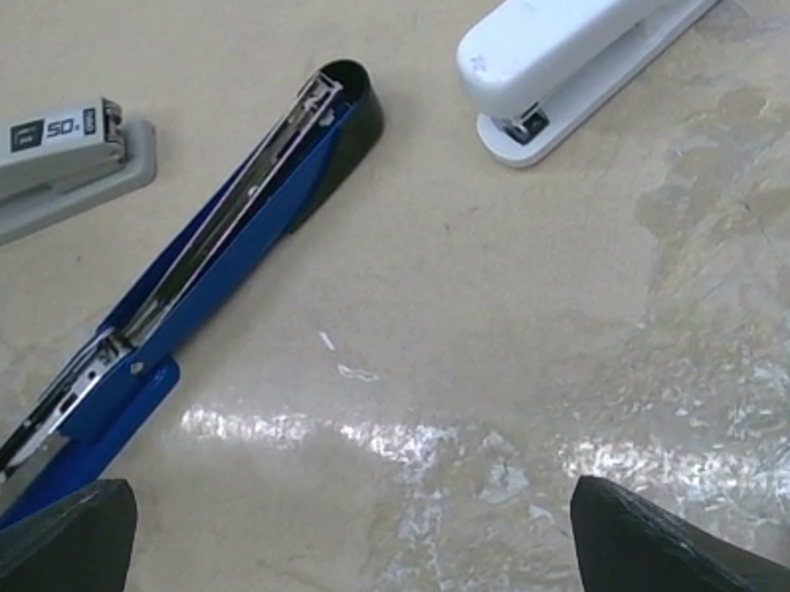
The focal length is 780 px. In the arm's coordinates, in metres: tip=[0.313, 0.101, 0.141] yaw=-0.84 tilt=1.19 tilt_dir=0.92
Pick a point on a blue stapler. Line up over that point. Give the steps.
Blue stapler: at (117, 379)
Going straight down, the gripper lands at: (509, 548)
Error right in the picture ≈ -0.147 m
Error up in the picture ≈ 0.068 m
Picture right, in the arm's axes = (cos(yaw), sin(yaw)) = (cos(-0.84), sin(-0.84)) = (0.667, -0.745)
Picture up, in the arm's axes = (-sin(yaw), cos(yaw)) = (0.745, 0.667)
Move = error right * picture right + error up * picture up = -0.147 * (0.667, -0.745) + 0.068 * (0.745, 0.667) = (-0.047, 0.155) m
Goal = tip + move = (0.313, 0.101) + (-0.047, 0.155) = (0.266, 0.256) m
Distance to move = sqrt((-0.047)^2 + 0.155^2) = 0.162 m
Lined up to begin with (within 0.02 m)? 0.162 >= 0.02, so no
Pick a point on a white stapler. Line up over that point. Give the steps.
White stapler: at (563, 44)
Going straight down, the gripper lands at: (509, 548)
Error right in the picture ≈ 0.038 m
Error up in the picture ≈ 0.147 m
Picture right, in the arm's axes = (cos(yaw), sin(yaw)) = (cos(-0.84), sin(-0.84)) = (0.667, -0.745)
Picture up, in the arm's axes = (-sin(yaw), cos(yaw)) = (0.745, 0.667)
Move = error right * picture right + error up * picture up = 0.038 * (0.667, -0.745) + 0.147 * (0.745, 0.667) = (0.135, 0.070) m
Goal = tip + move = (0.313, 0.101) + (0.135, 0.070) = (0.448, 0.171) m
Distance to move = sqrt(0.135^2 + 0.070^2) = 0.152 m
Lined up to begin with (within 0.02 m)? 0.152 >= 0.02, so no
